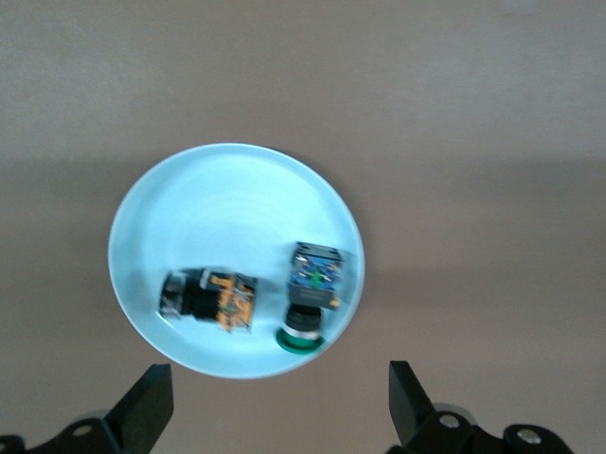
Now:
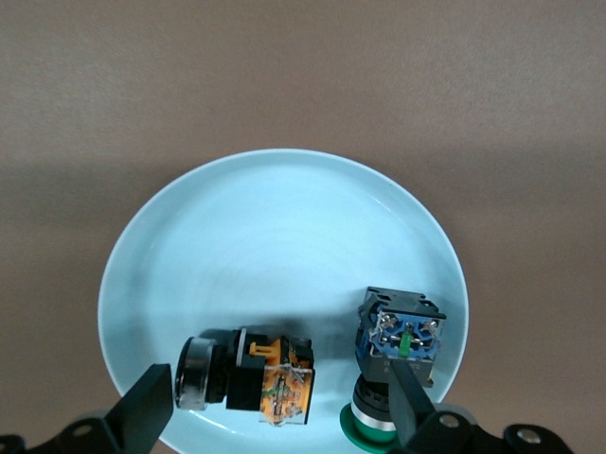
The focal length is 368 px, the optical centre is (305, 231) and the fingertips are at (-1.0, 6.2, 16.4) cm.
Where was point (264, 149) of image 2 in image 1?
[225, 143]
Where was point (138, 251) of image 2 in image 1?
[136, 211]
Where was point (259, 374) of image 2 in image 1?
[215, 293]
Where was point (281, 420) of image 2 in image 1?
[231, 328]
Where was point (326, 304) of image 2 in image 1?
[267, 252]
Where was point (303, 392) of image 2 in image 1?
[247, 309]
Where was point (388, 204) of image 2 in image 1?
[311, 185]
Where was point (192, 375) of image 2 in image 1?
[171, 294]
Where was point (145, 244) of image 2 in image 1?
[141, 207]
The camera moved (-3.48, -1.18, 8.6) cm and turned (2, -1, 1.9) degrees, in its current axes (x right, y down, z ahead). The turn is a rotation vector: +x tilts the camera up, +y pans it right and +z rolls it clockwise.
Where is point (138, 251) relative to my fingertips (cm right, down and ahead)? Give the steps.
Same point in image 1: (136, 211)
Lens distortion: small
With the camera's turn undone = (136, 211) rotated by (-2, 1, -1.9) degrees = (144, 229)
Shift in y = 229 - 251 = -22 px
Pixels from centre = 229 - 231 = -2 px
Depth = (focal length × move down - pixels from centre × move ahead) / shift = (368 × (-1.18) - (-2) × 8.6) / (-22) = (-434.24 - (-17.2)) / (-22) = -417.04 / (-22) = 19.0 cm
Right of the camera = (x - centre x) × depth / focal length = (138 - 305) × 19.0 / 368 = -8.6 cm
Down from the camera = (y - centre y) × depth / focal length = (251 - 231) × 19.0 / 368 = 1.0 cm
Offset = (right, down, depth) - fingertips = (-8.6, 1.0, 19.0) - (-1.0, 6.2, 16.4) = (-7.6, -5.2, 2.6) cm
Between the fingers? no
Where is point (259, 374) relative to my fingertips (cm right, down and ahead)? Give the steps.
Same point in image 1: (215, 293)
Lens distortion: small
With the camera's turn undone = (215, 293) rotated by (-2, 1, -1.9) degrees = (224, 309)
Shift in y = 309 - 374 = -65 px
Pixels from centre = 309 - 231 = 78 px
Depth = (focal length × move down - pixels from centre × move ahead) / shift = (368 × (-1.18) - 78 × 8.6) / (-65) = (-434.24 - 670.8) / (-65) = -1105.04 / (-65) = 17.0 cm
Right of the camera = (x - centre x) × depth / focal length = (259 - 305) × 17.0 / 368 = -2.1 cm
Down from the camera = (y - centre y) × depth / focal length = (374 - 231) × 17.0 / 368 = 6.6 cm
Offset = (right, down, depth) - fingertips = (-2.1, 6.6, 17.0) - (-1.0, 6.2, 16.4) = (-1.1, 0.4, 0.6) cm
Between the fingers? yes
